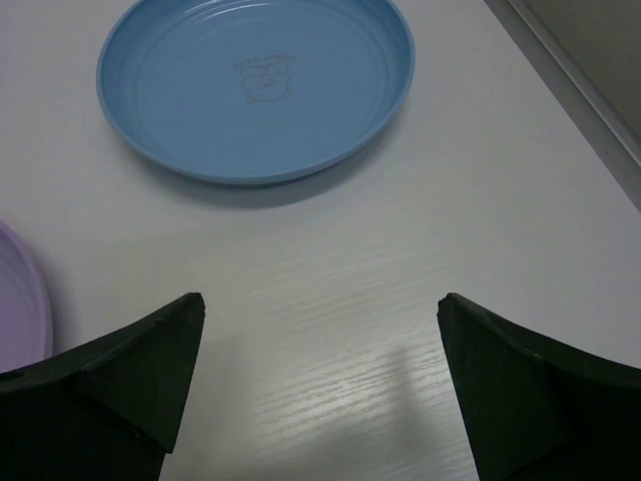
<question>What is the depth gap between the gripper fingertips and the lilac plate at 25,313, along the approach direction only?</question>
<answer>about 2.6 cm</answer>
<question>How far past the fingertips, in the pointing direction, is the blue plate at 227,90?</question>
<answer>about 17.3 cm</answer>
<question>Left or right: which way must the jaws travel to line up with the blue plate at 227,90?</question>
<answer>left</answer>
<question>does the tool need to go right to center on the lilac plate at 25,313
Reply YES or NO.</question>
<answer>NO</answer>
